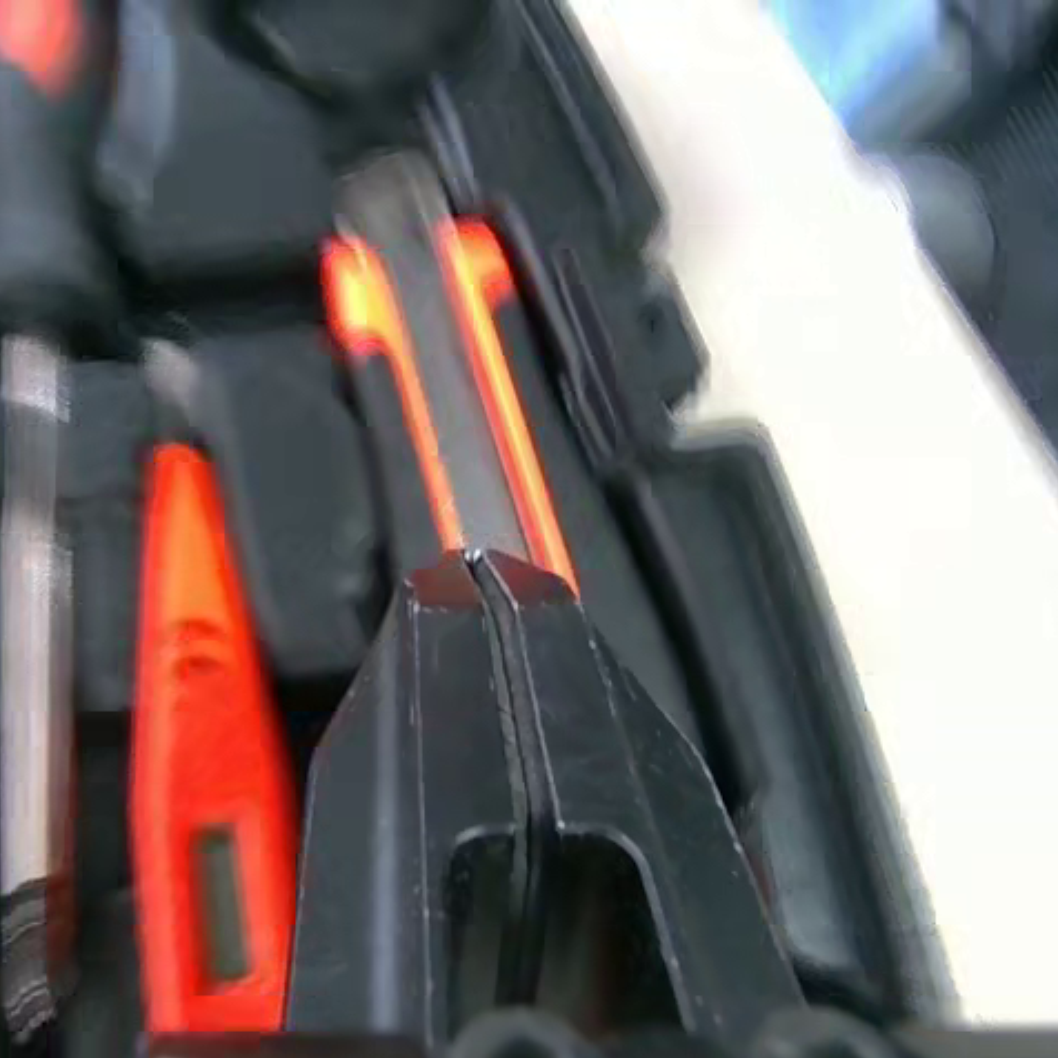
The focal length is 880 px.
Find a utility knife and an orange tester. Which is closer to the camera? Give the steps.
Utility knife: at (405, 334), depth ~ 13.0 cm
Orange tester: at (192, 714), depth ~ 10.6 cm
Depths: 10.6 < 13.0
Closer to the camera: orange tester
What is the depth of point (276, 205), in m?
0.14
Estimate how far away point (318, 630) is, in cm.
11.3
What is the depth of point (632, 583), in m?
0.12
